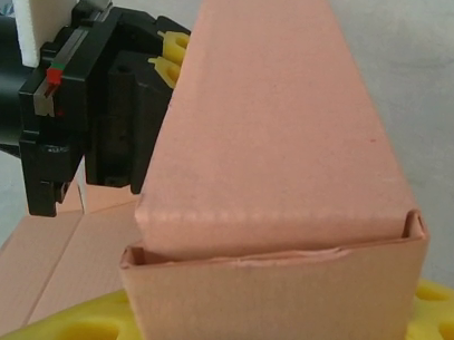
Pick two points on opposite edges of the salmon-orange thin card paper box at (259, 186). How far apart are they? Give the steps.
Actual size ≈ 3.9 cm
Edge pixels: (153, 159), (424, 228)
Size in the image = √((424 - 153)² + (228 - 159)²) = 280 px
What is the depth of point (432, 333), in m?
0.064
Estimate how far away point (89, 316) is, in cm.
6.9
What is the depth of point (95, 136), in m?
0.184
